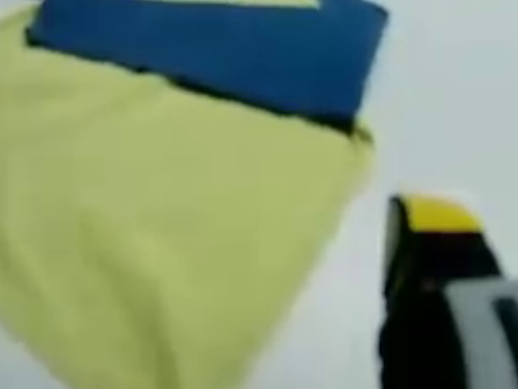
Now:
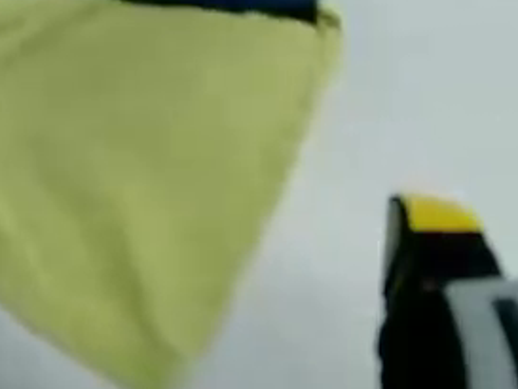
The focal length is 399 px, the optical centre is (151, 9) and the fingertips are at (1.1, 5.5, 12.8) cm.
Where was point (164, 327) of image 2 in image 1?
[183, 386]
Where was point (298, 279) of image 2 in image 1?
[314, 367]
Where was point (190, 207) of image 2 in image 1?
[221, 291]
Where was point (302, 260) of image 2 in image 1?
[320, 351]
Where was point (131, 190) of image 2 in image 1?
[167, 269]
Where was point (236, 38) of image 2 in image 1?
[276, 141]
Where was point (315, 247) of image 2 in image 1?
[327, 337]
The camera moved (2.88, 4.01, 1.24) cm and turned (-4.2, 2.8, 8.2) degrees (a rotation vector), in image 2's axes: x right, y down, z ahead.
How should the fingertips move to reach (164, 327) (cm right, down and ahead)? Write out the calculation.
Same point in image 1: (183, 386)
Lens distortion: too large to triangulate
Depth: about 12.5 cm
Right of the camera: about 0.5 cm
Down from the camera: about 13.0 cm
Offset = (right, down, depth) - fingertips = (0.5, 13.0, 12.5) - (1.1, 5.5, 12.8) = (-0.6, 7.5, -0.3) cm
Is that point where the fingertips would close? no
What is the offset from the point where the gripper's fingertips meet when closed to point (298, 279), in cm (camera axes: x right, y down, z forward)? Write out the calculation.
Same point in image 1: (314, 367)
Lens distortion: too large to triangulate
Depth: about 13.3 cm
Right of the camera: about 6.3 cm
Down from the camera: about 11.5 cm
Offset = (right, down, depth) - fingertips = (6.3, 11.5, 13.3) - (1.1, 5.5, 12.8) = (5.2, 6.0, 0.5) cm
Is that point where the fingertips would close? no
